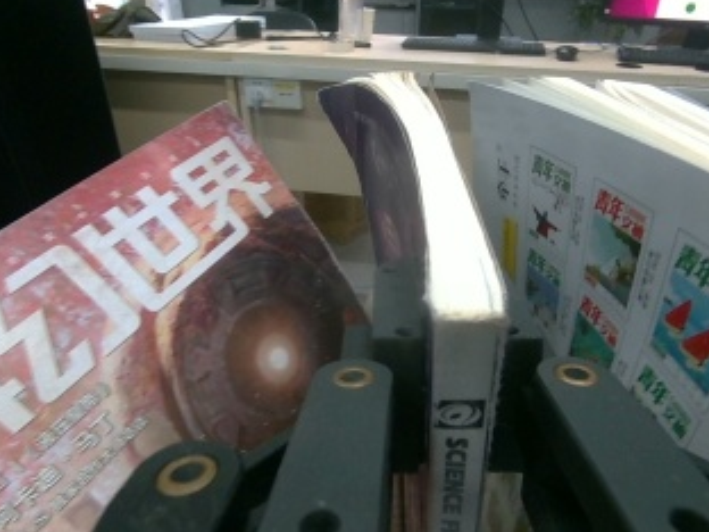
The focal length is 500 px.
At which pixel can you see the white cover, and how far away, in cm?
[680, 298], 11.2 cm

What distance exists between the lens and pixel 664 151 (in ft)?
0.366

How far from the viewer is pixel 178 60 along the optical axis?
1467 millimetres

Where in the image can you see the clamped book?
(460,367)

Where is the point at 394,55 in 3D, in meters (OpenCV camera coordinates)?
(0.117, -0.610, 1.425)

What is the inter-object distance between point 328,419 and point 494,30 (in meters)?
1.883

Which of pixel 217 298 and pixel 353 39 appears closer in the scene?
pixel 217 298

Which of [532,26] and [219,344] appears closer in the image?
[219,344]

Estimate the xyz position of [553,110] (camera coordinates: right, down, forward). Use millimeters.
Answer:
(63, -49, 151)

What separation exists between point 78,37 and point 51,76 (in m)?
0.114

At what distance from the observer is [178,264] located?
0.204 m

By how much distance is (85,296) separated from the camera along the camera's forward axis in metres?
0.184

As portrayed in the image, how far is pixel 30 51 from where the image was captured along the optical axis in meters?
1.159

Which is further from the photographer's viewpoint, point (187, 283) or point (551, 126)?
point (187, 283)

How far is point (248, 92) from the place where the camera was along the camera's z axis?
4.842 ft

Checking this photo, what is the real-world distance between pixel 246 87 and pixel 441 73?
57.3cm

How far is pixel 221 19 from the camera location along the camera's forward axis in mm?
1763

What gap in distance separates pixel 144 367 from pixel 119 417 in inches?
0.74

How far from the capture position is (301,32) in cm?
181.1
